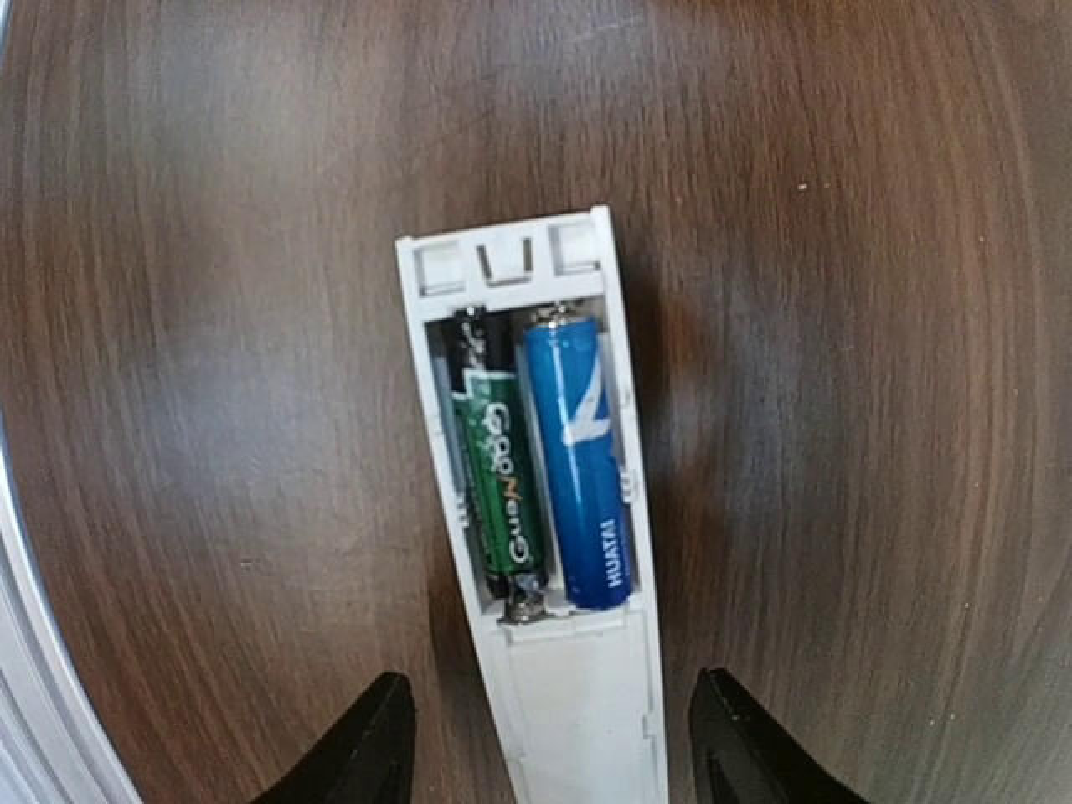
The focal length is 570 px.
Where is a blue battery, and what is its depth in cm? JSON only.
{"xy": [563, 335], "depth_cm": 7.4}
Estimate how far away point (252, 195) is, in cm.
9.1
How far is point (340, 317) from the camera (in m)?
0.10
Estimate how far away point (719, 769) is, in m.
0.08
